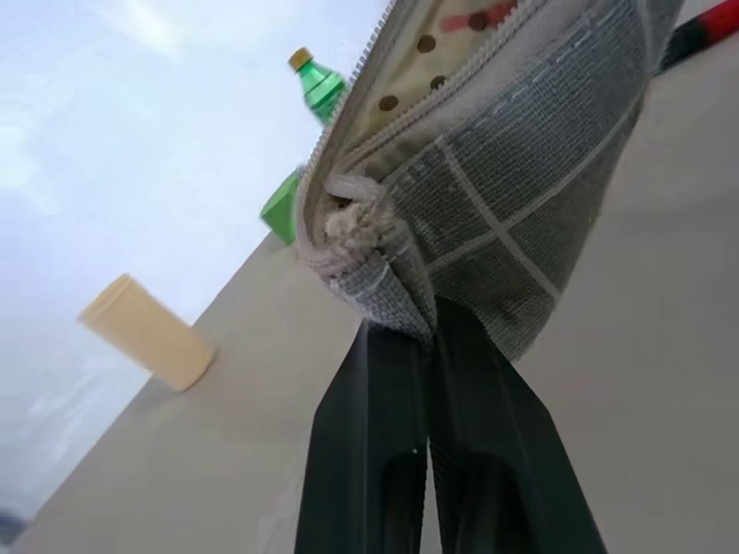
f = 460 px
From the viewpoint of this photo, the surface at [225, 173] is 0.809 m away.
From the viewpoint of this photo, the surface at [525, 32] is 0.075 m away.
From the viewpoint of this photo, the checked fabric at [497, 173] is 0.082 m away.
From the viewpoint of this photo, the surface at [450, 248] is 0.088 m away.
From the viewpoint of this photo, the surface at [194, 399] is 0.420 m away.
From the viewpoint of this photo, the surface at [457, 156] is 0.080 m away.
